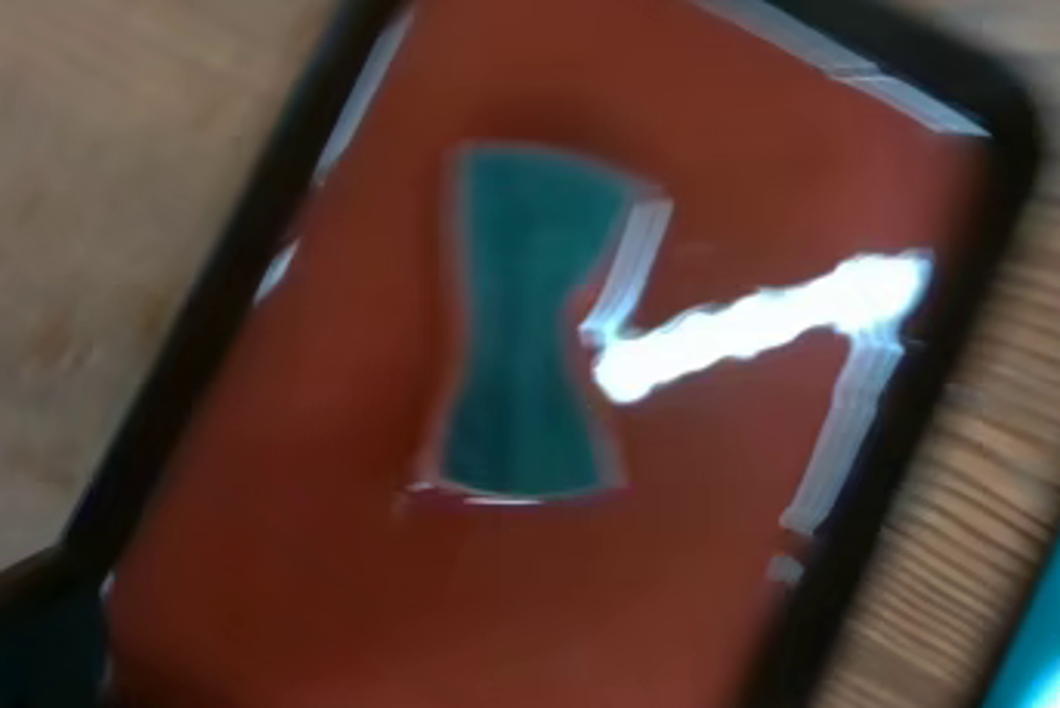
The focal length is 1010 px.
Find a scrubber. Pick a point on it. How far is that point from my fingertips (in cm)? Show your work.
Where the fingertips would meet: at (581, 606), depth ~ 9.5 cm
Scrubber: at (520, 319), depth ~ 26.3 cm
Ahead = object depth - fingertip depth = 26.3 - 9.5 = 16.8 cm
Right of the fingertips ~ -1.7 cm
Down from the fingertips ~ -1.6 cm
Distance = sqrt(ahead**2 + right**2 + down**2) = sqrt(16.8**2 + (-1.7)**2 + (-1.6)**2) = 17.0 cm
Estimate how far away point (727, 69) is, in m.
0.297
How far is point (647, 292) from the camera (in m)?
0.292
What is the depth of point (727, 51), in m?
0.297
